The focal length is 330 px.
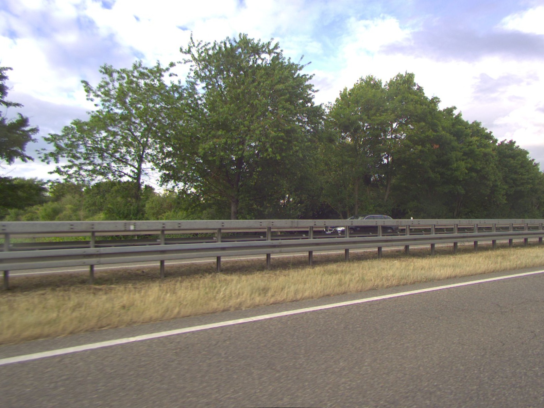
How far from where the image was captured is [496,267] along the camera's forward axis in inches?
321

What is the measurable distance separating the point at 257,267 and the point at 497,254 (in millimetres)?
7896

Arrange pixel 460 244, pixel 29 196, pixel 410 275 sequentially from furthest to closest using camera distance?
pixel 29 196 → pixel 460 244 → pixel 410 275

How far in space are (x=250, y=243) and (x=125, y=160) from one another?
13.6m

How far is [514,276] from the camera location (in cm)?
702

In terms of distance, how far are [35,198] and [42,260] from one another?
54.3ft

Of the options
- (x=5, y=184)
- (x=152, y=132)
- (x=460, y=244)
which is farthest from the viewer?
(x=5, y=184)

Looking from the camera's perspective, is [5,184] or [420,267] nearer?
[420,267]

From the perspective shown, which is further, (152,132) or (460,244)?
(152,132)

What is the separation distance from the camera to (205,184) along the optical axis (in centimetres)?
2713

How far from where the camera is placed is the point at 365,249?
37.8 feet

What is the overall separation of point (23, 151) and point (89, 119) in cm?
433

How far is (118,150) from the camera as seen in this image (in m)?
18.9

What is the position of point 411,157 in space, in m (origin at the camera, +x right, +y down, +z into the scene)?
(10.62, -3.35, 25.08)

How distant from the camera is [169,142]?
20416 mm

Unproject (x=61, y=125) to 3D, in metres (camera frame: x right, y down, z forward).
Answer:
(-10.00, -3.57, 16.30)

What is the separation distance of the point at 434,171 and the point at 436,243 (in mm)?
16785

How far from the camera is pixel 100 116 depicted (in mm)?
16483

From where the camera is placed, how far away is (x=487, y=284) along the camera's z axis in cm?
633

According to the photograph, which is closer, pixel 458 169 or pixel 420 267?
pixel 420 267

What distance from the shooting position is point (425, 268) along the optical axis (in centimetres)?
776

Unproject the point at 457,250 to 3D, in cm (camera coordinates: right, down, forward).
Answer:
(705, 169, 1245)

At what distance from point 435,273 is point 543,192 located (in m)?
44.2
